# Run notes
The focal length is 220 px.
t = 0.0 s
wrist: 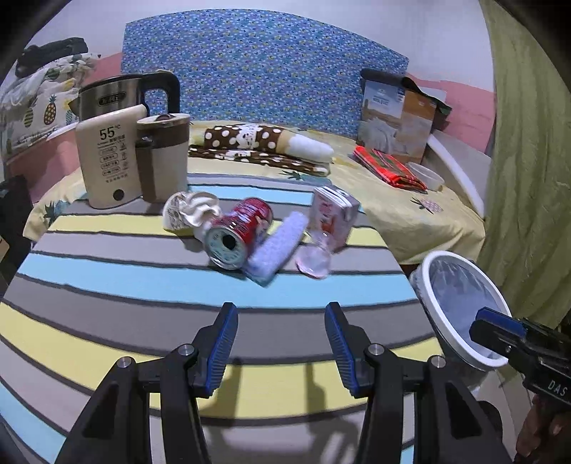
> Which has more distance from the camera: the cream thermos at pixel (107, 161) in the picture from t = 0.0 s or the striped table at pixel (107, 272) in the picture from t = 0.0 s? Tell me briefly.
The farther one is the cream thermos.
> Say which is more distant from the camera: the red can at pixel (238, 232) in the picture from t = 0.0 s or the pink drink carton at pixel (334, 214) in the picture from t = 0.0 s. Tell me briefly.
Farther: the pink drink carton
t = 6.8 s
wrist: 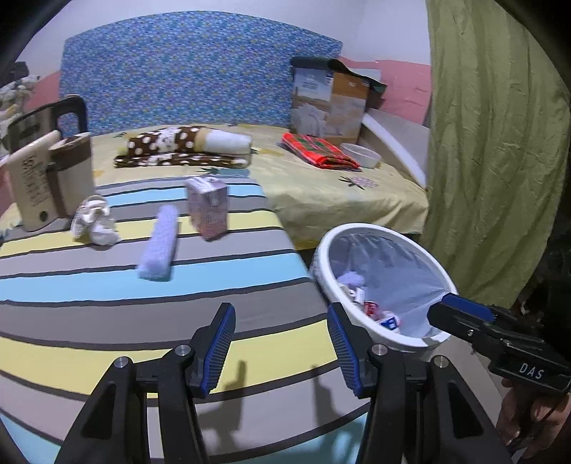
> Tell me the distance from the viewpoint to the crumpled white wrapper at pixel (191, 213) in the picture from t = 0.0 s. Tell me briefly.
Estimated at 22.4 cm.
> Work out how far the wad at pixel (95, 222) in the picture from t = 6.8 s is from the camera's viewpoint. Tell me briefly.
Looks like 20.2 cm.
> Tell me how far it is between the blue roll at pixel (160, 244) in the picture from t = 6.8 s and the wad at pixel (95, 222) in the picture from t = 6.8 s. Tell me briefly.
Estimated: 10.5 cm.
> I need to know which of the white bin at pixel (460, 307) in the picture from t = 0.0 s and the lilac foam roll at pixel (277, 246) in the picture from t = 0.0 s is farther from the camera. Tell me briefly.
The white bin is further away.
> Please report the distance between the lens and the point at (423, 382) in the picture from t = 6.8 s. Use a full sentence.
The camera is 5.9 cm from the point at (423, 382) in the picture from t = 6.8 s.
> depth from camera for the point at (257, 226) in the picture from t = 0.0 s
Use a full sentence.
The camera is 22.9 cm from the point at (257, 226) in the picture from t = 0.0 s.
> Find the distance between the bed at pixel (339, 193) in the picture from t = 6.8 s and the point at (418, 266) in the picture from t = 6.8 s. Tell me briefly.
39.9 cm or so.
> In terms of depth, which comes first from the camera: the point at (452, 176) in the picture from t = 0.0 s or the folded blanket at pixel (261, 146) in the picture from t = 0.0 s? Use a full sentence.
The folded blanket at pixel (261, 146) in the picture from t = 0.0 s is the nearer one.
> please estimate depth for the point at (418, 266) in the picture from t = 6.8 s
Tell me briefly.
Estimated at 35.1 cm.
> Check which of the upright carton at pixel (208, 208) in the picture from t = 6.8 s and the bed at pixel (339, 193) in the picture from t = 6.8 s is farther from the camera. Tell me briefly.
Farther: the bed
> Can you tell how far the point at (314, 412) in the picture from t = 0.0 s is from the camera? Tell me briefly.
13.4 cm.
